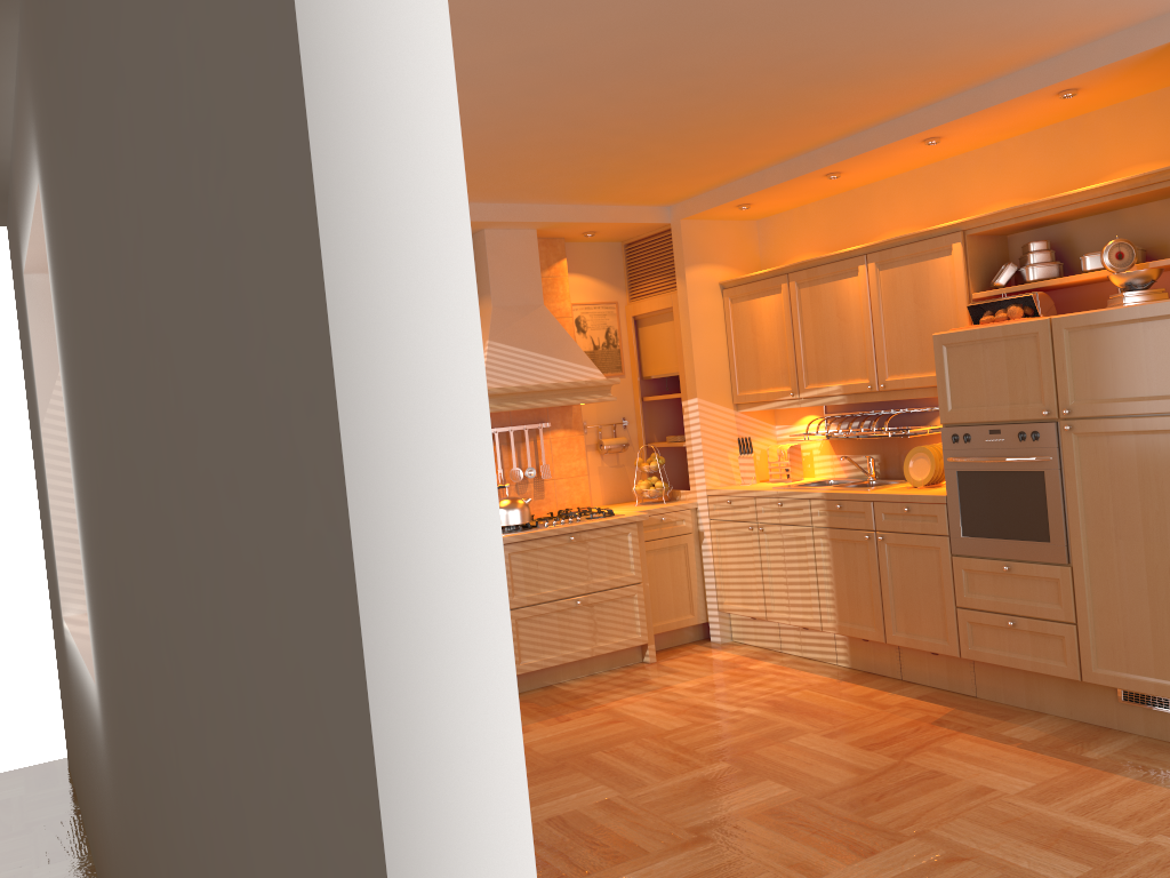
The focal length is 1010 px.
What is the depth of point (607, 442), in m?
6.540
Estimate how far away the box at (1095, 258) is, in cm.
432.3
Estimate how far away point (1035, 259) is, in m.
4.605
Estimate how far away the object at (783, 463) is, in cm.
617.8
